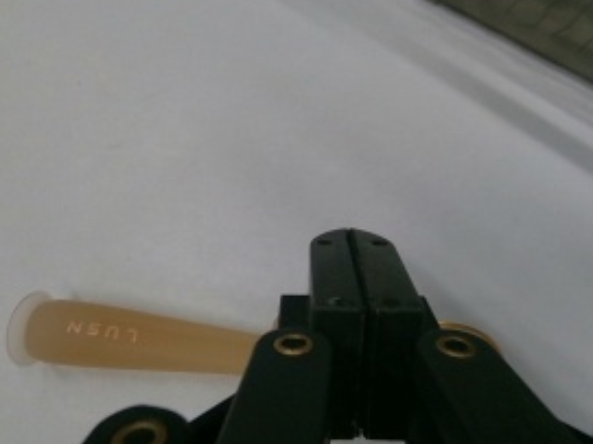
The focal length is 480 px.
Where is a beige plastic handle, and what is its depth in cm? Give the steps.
Pixel: (62, 333)
Edges: (130, 369), (133, 312)
Span in the image = sqrt((133 - 130)^2 + (369 - 312)^2) = 57 px
Physical span: about 1.6 cm
Depth = focal length * physical span / span in the image = 480 * 1.6 / 57 = 13.5 cm
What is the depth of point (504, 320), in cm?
13.2
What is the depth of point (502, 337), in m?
0.130
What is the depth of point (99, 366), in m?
0.133
